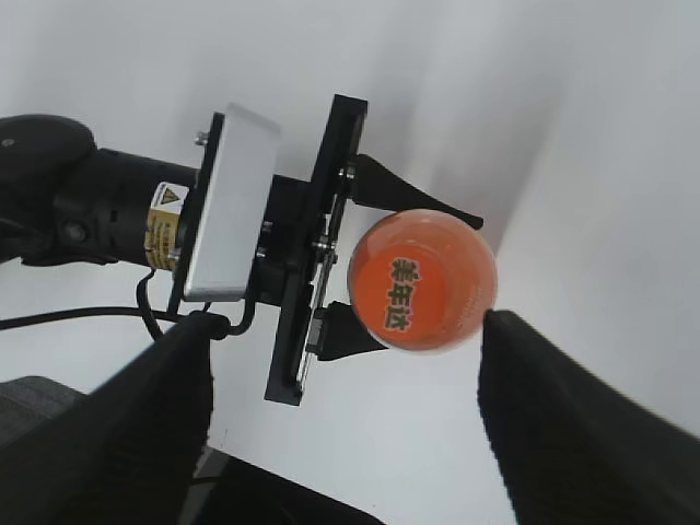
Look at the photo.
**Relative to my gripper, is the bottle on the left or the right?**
right

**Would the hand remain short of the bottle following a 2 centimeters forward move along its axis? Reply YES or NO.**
YES

